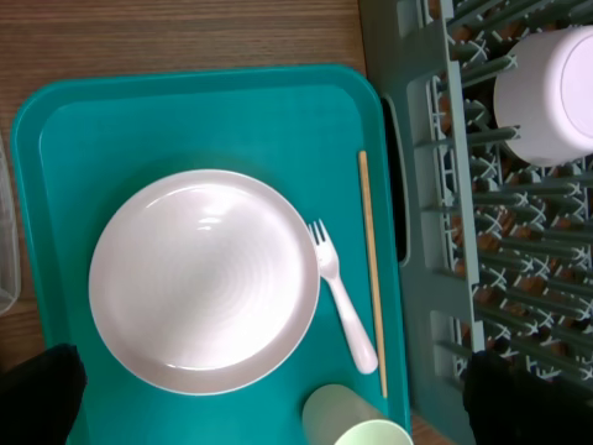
**Compute the depth of the spot at 425,105 in camera coordinates.**
12.4 in

**Compute the depth of the spot at 227,323 in camera coordinates.**
13.6 in

**Compute the depth of the spot at 273,268 in camera coordinates.**
14.0 in

**Compute the depth of the spot at 258,167 in camera coordinates.**
13.8 in

